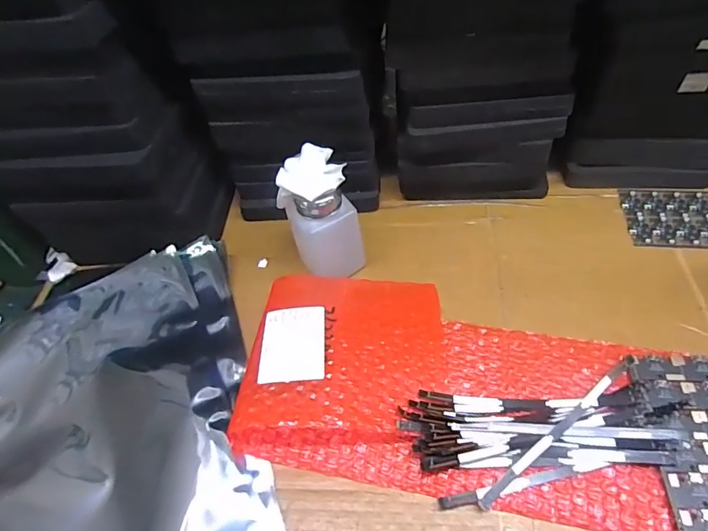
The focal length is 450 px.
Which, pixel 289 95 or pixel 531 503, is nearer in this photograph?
pixel 531 503

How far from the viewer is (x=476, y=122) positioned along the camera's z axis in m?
0.412

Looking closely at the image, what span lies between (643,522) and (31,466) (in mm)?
455

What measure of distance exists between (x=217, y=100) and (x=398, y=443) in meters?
0.328

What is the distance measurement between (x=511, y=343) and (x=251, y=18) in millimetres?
382

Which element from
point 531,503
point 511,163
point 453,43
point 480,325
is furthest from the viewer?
point 511,163

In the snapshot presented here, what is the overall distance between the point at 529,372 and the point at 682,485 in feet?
0.401

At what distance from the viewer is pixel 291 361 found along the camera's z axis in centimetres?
36.5

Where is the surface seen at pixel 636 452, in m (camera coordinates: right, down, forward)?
(0.202, 0.133, 0.315)

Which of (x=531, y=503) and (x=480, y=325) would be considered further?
(x=480, y=325)

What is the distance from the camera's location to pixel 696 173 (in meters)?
0.458

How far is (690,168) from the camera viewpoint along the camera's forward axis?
17.87 inches

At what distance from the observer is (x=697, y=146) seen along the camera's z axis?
0.438 meters

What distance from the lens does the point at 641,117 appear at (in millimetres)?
418

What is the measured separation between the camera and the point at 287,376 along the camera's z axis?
0.355 meters

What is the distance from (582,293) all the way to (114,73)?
453 millimetres

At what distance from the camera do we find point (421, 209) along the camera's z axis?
49.8 centimetres

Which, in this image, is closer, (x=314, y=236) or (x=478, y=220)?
(x=314, y=236)

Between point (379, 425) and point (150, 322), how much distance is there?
25.8cm

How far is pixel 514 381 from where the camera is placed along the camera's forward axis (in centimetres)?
36.6

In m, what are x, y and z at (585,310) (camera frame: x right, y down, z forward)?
(0.217, 0.042, 0.409)

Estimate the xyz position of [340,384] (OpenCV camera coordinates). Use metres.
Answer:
(-0.009, 0.091, 0.353)

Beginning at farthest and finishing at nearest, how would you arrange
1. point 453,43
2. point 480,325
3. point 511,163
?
point 511,163 → point 480,325 → point 453,43
